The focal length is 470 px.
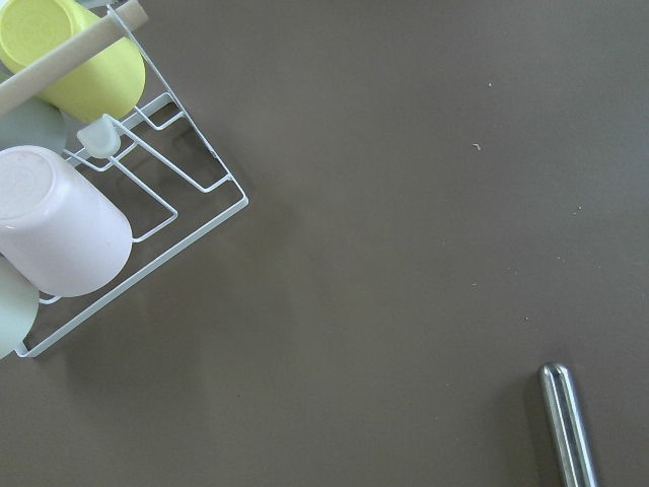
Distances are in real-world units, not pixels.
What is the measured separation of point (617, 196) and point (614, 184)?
1.1cm

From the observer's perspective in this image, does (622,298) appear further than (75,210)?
Yes

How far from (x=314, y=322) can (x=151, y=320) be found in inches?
5.46

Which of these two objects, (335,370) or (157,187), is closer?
(335,370)

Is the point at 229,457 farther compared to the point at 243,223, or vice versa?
the point at 243,223

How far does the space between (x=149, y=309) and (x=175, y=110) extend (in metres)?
0.188

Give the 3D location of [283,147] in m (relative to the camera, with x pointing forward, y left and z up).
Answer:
(0.431, 0.038, 0.090)

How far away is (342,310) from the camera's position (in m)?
0.393

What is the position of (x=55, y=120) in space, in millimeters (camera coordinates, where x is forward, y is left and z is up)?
(349, 200, 94)

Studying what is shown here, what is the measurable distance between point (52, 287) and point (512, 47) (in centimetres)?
43.6

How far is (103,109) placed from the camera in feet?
1.126

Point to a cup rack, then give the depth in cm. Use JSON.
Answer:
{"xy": [195, 237], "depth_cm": 41.2}

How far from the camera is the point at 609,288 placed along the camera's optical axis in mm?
386

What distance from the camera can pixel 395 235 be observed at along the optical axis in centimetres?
40.6

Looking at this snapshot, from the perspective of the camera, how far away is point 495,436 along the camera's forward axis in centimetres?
36.4

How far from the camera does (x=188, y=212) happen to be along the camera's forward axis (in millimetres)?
421

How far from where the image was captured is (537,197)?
0.408m

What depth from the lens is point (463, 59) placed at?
0.443 m
